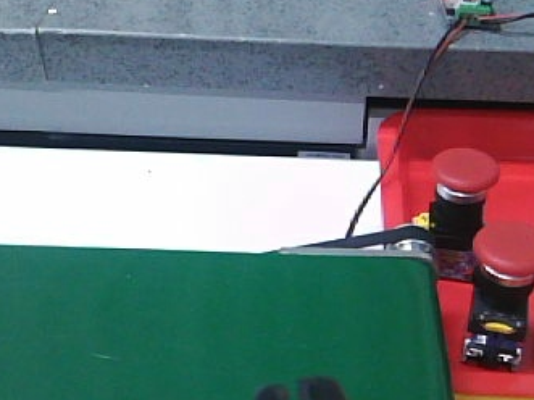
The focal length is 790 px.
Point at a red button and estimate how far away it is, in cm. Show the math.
Pixel: (463, 170)
Edge pixels: (434, 170), (499, 170)
Size in pixels = 499 − 434 = 65 px
True size ≈ 3.5 cm
Depth = focal length × true size ÷ size in pixels = 790 × 3.5 ÷ 65 = 42.5 cm
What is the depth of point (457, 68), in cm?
51.9
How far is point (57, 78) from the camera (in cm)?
54.0
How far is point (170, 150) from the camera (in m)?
0.591
